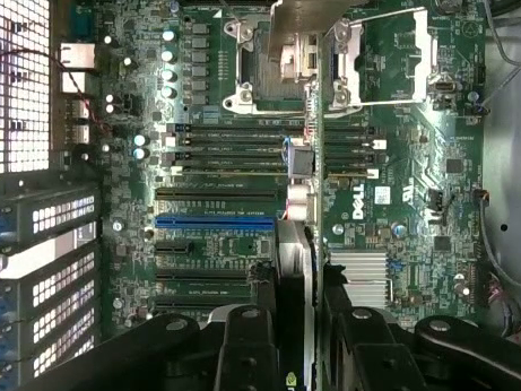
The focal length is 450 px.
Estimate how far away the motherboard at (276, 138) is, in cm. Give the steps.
True span ≈ 28.6 cm
Opposite edges: (97, 141), (482, 136)
Span in the image = √((482 - 97)² + (141 - 136)²) = 385 px
Depth = focal length · true span / span in the image = 450 · 28.6 / 385 = 33.4 cm
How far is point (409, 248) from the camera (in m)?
0.331
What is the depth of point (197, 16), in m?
0.330
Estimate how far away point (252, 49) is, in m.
0.328
